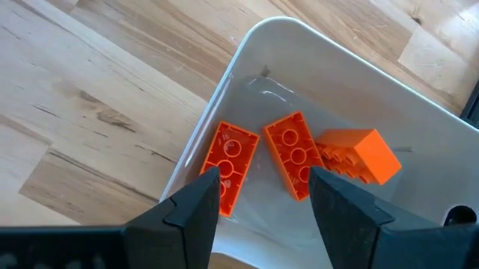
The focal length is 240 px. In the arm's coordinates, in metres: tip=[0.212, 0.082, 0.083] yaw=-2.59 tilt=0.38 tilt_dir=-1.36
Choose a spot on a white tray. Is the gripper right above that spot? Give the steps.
White tray: pixel (224, 82)
Spot straight below the gripper: (245, 160)
Error right in the picture ~ -0.019 m
Error up in the picture ~ 0.046 m
Picture right, in the arm's axes = (cos(yaw), sin(yaw)) = (cos(-2.59), sin(-2.59)) = (-0.852, -0.524)
Picture up, in the arm's axes = (-sin(yaw), cos(yaw)) = (0.524, -0.852)
Move = error right * picture right + error up * picture up = -0.019 * (-0.852, -0.524) + 0.046 * (0.524, -0.852) = (0.040, -0.029) m
Target = tip + move = (0.212, 0.082) + (0.040, -0.029) = (0.252, 0.053) m
Distance to move = sqrt(0.040**2 + (-0.029)**2) = 0.049 m
Lined up (within 0.02 m)? 0.049 >= 0.02, so no
